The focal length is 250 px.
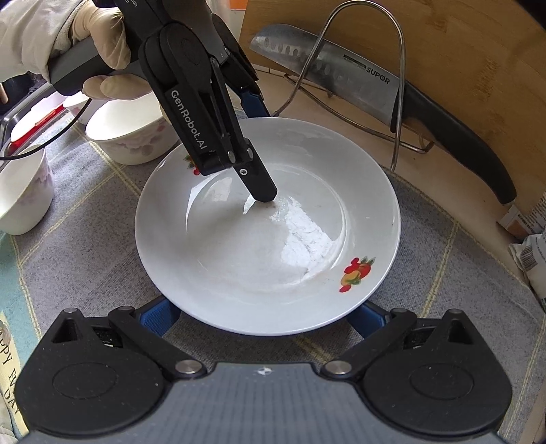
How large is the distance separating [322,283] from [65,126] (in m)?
0.447

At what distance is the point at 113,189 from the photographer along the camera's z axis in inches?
8.45

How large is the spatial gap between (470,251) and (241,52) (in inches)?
10.56

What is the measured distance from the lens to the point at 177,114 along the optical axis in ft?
0.349

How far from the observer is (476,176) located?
0.222m

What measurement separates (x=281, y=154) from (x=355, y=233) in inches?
3.34

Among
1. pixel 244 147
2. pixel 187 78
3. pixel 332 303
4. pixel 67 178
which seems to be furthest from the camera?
pixel 67 178

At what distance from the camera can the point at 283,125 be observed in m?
0.186

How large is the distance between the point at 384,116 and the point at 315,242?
13.0 centimetres

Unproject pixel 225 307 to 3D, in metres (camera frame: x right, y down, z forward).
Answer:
(-0.019, 0.037, 0.121)

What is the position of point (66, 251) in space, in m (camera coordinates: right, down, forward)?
(-0.181, 0.017, 0.180)

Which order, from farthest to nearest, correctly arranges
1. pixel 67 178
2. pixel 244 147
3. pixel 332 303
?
pixel 67 178
pixel 244 147
pixel 332 303

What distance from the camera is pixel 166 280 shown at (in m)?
0.119

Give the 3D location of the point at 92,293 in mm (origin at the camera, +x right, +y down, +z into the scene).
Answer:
(-131, 46, 157)

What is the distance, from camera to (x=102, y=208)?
20.3cm

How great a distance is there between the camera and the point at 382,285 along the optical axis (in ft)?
0.523

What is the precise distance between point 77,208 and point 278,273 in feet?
0.692

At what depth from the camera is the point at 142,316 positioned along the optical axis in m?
0.090

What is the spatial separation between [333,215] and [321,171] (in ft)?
0.128

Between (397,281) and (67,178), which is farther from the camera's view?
(67,178)

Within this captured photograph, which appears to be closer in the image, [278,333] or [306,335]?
[278,333]

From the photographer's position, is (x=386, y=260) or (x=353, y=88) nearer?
(x=386, y=260)

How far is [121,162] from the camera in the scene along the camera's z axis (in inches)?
8.44
